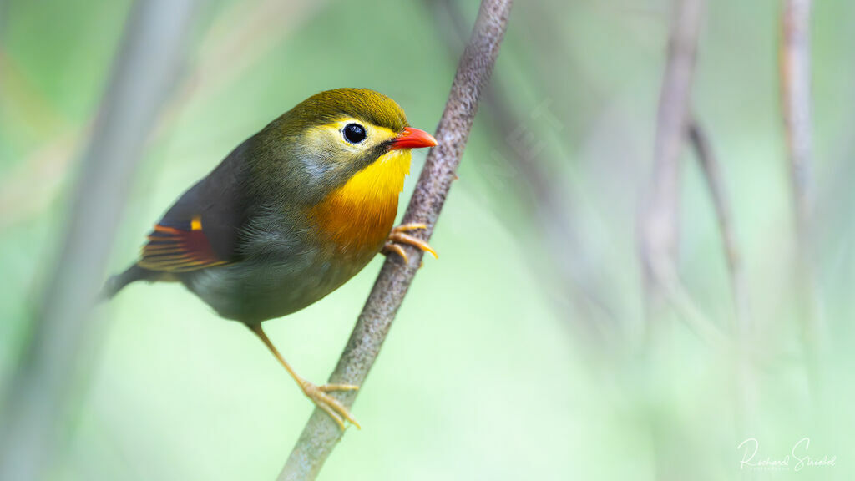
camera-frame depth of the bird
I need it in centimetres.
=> 24.8
